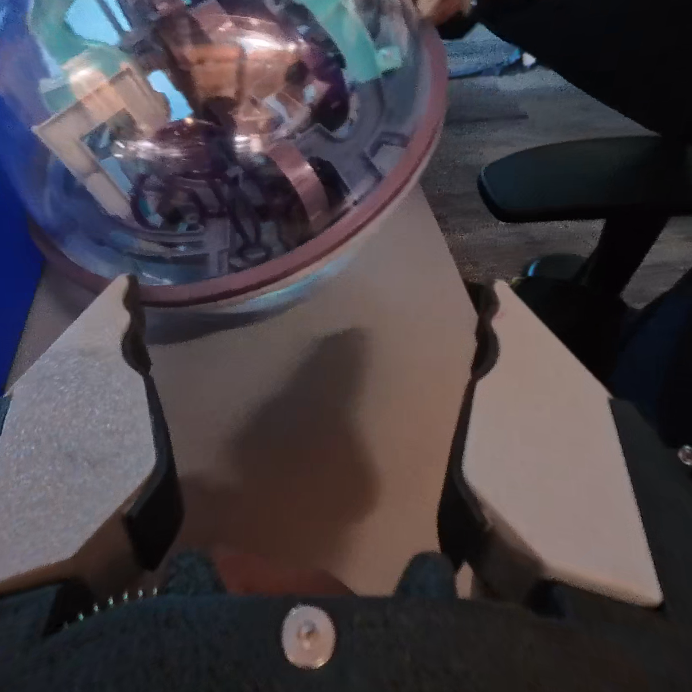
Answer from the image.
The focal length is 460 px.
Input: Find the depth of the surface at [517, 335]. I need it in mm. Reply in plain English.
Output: Judging by eye, the surface at [517, 335] is 105 mm from the camera.
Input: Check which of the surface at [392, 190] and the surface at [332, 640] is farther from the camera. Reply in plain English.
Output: From the camera's viewpoint, the farther of the surface at [392, 190] and the surface at [332, 640] is the surface at [392, 190].
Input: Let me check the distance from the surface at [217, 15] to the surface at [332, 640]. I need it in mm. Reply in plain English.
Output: As the crow flies, the surface at [217, 15] to the surface at [332, 640] is 141 mm.
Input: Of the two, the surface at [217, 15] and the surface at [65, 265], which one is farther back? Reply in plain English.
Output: Of the surface at [217, 15] and the surface at [65, 265], the camera is farther from the surface at [65, 265].
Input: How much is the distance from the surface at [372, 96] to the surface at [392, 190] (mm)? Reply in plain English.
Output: The surface at [372, 96] and the surface at [392, 190] sit about 29 mm from each other.
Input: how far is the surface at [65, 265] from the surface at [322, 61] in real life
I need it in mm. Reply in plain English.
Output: A string stretched from the surface at [322, 61] to the surface at [65, 265] would measure 103 mm.
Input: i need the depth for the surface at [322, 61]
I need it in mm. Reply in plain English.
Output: The camera sees the surface at [322, 61] at a depth of 127 mm.
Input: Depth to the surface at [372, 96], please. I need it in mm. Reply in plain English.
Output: Along the camera's viewing axis, the surface at [372, 96] is 134 mm out.
